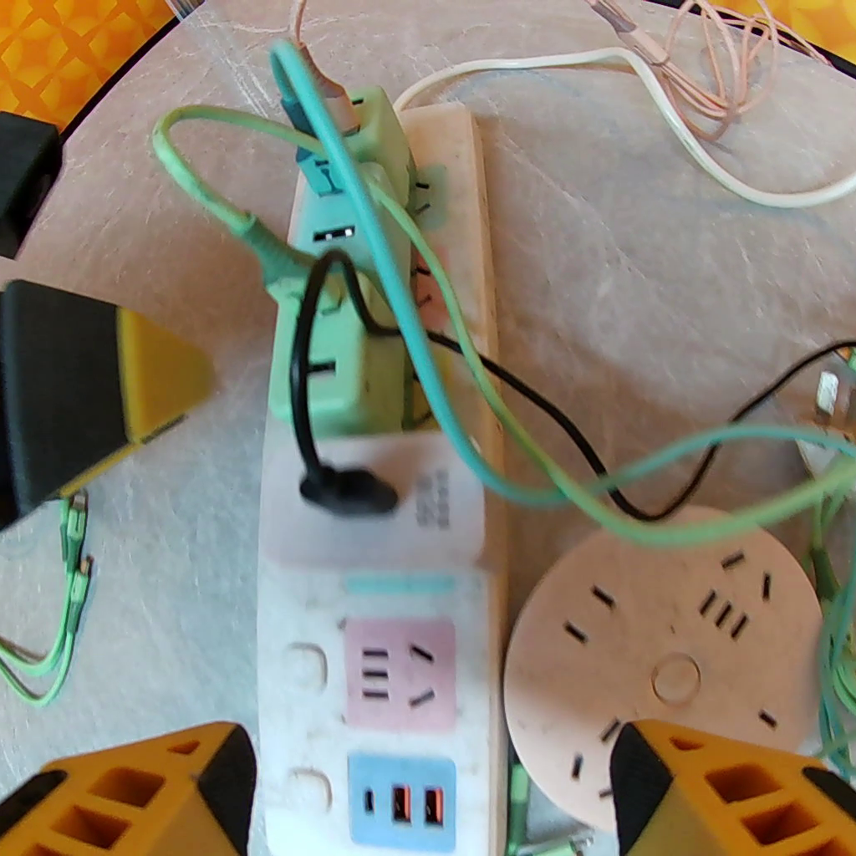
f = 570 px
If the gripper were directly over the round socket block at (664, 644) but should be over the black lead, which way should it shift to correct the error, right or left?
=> left
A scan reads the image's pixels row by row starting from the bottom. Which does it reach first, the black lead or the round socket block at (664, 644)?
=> the round socket block
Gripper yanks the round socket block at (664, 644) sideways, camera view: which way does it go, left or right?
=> left
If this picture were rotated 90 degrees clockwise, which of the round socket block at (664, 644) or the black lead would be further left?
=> the round socket block
